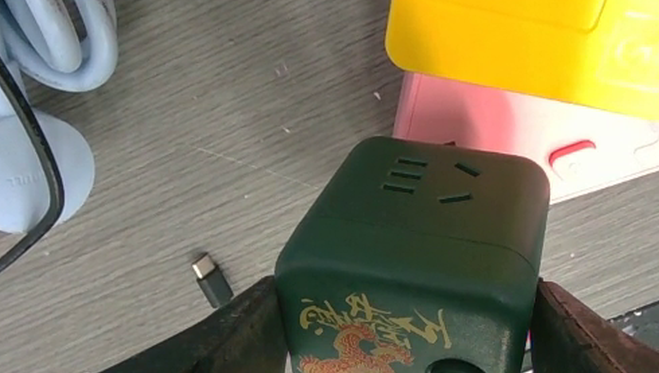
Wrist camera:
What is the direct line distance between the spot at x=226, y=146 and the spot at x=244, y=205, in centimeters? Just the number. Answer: 2.7
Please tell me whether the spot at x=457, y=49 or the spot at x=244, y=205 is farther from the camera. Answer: spot at x=244, y=205
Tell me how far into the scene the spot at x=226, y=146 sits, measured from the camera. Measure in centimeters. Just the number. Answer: 21.5
